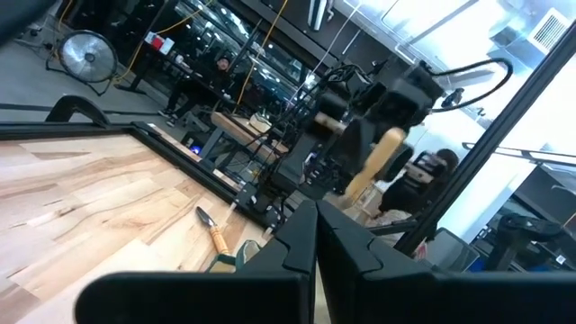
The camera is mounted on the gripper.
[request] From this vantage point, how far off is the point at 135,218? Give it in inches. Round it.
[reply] 20
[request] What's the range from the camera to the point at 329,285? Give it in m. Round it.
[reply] 0.08
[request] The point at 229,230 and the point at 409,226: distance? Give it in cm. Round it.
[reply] 50
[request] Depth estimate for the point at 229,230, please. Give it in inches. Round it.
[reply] 27
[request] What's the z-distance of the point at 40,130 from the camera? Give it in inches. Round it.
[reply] 21
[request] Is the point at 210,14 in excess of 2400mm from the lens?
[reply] Yep
